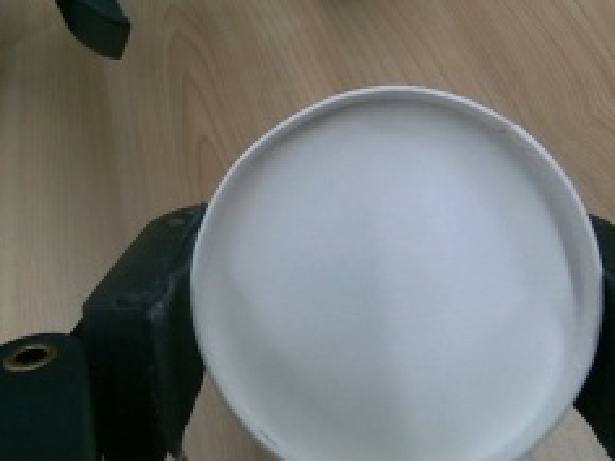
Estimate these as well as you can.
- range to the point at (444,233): 8 cm
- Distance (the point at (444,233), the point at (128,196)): 23 cm
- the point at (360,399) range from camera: 8 cm
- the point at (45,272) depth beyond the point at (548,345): 19 cm
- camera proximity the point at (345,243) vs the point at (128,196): The point at (345,243)
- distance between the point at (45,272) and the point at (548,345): 25 cm
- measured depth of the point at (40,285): 27 cm
